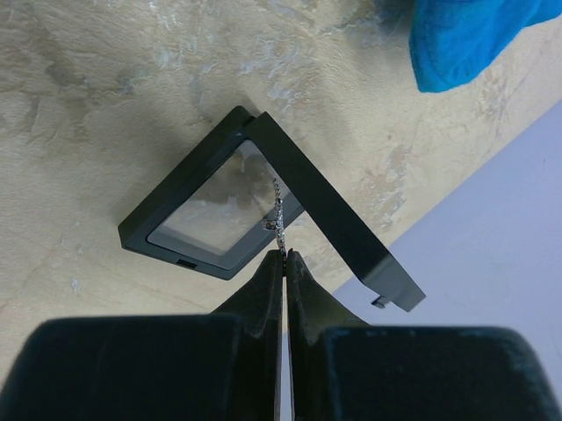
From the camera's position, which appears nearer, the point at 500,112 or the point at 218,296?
the point at 218,296

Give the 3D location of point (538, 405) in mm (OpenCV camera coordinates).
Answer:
(21, 16, 29)

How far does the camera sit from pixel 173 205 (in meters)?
0.130

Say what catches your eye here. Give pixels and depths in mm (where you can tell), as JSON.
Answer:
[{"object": "open black display case", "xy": [203, 224], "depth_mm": 159}, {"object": "tiny silvery brooch", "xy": [278, 220]}]

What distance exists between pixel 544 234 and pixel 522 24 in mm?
237

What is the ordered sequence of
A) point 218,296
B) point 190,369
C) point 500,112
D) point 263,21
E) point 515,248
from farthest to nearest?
1. point 515,248
2. point 500,112
3. point 218,296
4. point 263,21
5. point 190,369

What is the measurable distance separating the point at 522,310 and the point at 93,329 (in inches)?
13.61

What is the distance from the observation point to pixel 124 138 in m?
0.111

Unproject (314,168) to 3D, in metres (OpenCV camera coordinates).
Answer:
(0.008, -0.014, 0.100)

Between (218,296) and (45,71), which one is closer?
(45,71)

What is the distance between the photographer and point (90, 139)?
0.106 m

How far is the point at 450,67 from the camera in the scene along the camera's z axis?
0.355ft

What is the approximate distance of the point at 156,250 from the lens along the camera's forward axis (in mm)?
140

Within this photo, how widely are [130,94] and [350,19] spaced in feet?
0.272

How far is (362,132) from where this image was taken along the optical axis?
0.177 metres

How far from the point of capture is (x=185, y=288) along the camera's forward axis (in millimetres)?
187

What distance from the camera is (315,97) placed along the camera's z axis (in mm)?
144

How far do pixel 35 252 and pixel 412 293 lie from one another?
0.438 ft
